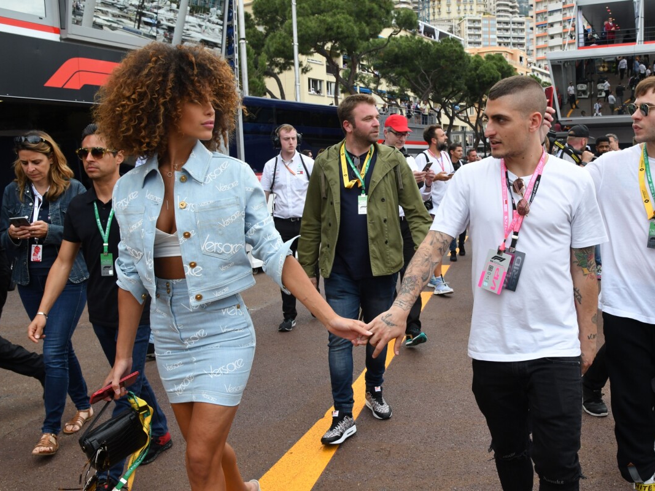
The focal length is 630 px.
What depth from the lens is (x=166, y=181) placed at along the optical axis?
2.53 metres

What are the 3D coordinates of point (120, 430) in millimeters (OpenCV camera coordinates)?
(-811, 726, 2489)

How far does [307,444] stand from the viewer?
398 cm

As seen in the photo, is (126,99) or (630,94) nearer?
(126,99)

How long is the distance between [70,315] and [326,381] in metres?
2.08

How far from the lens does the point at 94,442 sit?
7.79 feet

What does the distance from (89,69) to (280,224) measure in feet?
23.0

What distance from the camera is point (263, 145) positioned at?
18.6 metres

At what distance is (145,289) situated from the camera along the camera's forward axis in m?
2.62

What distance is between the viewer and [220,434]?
2.40 m

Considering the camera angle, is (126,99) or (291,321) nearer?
(126,99)

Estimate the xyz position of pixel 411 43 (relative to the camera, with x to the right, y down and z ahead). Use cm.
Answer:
(628, -1504, 4687)

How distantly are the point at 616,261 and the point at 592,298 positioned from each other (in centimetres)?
76

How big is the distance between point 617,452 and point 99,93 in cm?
309

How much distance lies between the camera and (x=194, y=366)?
2451mm

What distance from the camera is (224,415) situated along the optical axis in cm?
242

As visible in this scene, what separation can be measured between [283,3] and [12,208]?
1463 inches

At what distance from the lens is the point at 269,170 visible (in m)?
7.26

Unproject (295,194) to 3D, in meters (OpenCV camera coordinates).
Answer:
(-0.36, -0.57, 7.06)

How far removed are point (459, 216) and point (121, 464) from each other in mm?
2239

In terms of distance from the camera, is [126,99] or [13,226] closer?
[126,99]

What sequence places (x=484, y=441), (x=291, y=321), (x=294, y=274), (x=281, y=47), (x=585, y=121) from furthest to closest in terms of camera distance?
(x=585, y=121)
(x=281, y=47)
(x=291, y=321)
(x=484, y=441)
(x=294, y=274)

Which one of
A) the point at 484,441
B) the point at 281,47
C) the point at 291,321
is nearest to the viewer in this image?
the point at 484,441
